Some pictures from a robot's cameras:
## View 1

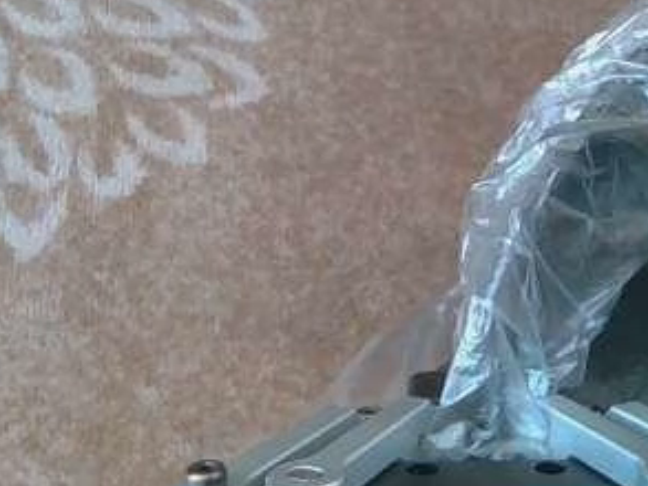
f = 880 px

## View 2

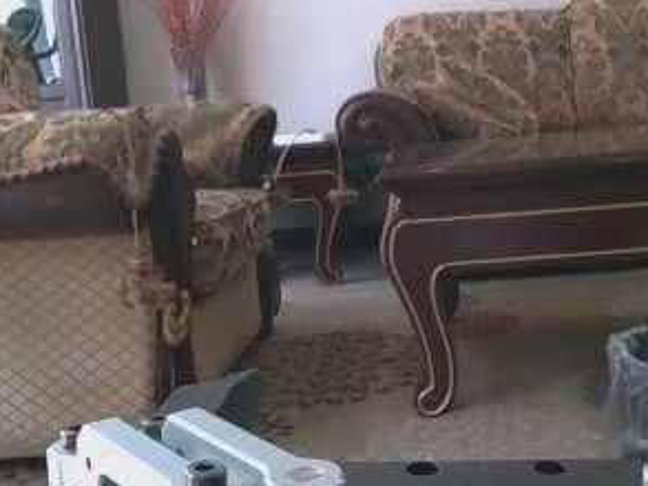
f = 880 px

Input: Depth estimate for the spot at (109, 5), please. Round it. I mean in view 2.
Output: The spot at (109, 5) has a depth from the camera of 371 cm.
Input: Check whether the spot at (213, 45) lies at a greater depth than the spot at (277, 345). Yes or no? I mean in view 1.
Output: yes
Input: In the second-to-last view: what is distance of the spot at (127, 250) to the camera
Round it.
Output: The camera's distance to the spot at (127, 250) comes out to 48 cm.
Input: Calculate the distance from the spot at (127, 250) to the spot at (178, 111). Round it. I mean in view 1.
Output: The real-world distance between the spot at (127, 250) and the spot at (178, 111) is approximately 9 cm.
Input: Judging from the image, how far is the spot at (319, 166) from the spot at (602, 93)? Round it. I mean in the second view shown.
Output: The segment joining the spot at (319, 166) and the spot at (602, 93) has a length of 118 cm.
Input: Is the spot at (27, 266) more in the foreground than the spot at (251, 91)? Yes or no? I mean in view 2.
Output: yes
